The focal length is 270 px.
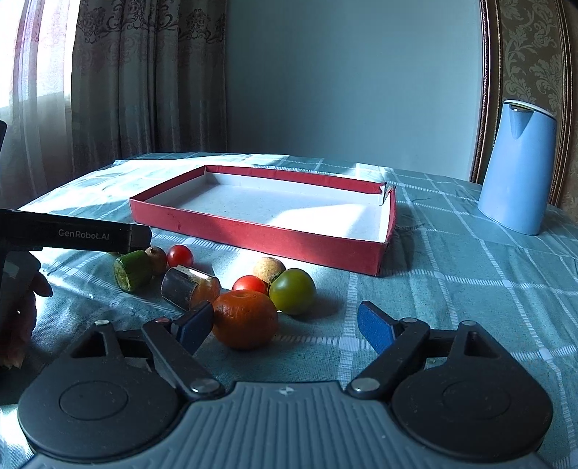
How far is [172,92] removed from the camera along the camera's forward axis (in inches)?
38.56

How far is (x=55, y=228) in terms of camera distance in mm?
119

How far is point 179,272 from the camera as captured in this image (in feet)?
0.63

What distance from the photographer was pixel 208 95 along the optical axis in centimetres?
124.6

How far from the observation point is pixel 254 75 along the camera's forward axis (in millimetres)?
1192

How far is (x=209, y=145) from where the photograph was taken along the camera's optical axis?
4.456 ft

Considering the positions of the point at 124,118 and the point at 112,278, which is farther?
the point at 124,118

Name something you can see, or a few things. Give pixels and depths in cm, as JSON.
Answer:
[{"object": "red tray", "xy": [259, 239], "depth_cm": 26.7}, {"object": "orange", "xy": [246, 319], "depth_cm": 15.1}]

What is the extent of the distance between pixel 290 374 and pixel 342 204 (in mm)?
287

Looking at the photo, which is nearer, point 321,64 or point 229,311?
point 229,311

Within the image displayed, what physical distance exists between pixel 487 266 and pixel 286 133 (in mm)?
1148

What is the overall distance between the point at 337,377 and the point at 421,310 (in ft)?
0.32

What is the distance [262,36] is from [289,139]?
0.56m

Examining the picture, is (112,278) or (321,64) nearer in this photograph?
(112,278)

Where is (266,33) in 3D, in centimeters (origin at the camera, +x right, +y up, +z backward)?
(-10.4, 98.2, -107.1)

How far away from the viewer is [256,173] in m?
0.45

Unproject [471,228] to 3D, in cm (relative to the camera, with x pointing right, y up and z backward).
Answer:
(27.8, 1.0, -35.0)

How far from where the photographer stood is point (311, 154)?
1240 mm
